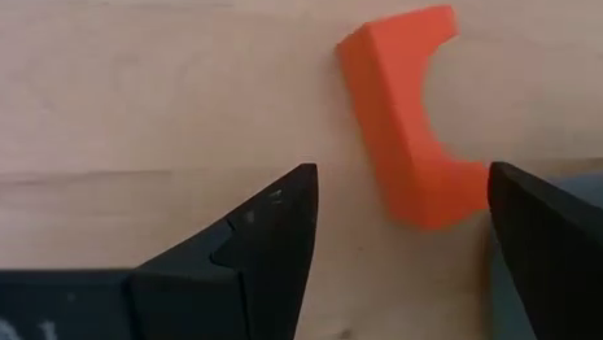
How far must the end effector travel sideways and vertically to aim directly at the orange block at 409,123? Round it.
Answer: You'd go 0 centimeters to the right and 1 centimeter up.
